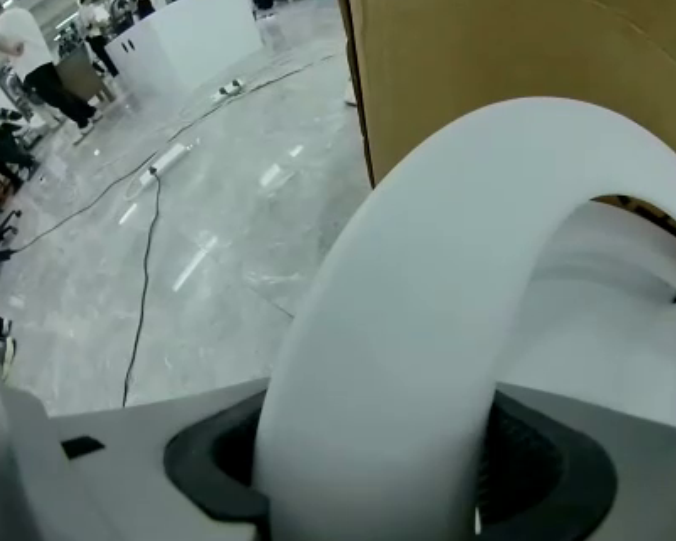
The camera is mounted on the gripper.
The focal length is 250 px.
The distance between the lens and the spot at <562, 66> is 10.1 centimeters.
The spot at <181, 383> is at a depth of 58.5 centimeters.
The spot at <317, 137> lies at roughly 86.6 centimeters from the camera.
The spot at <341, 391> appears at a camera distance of 6.5 centimeters.
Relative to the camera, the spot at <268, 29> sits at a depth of 175.7 centimeters.
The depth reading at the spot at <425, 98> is 19.9 centimeters.
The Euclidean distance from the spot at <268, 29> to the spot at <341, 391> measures 286.6 centimeters.
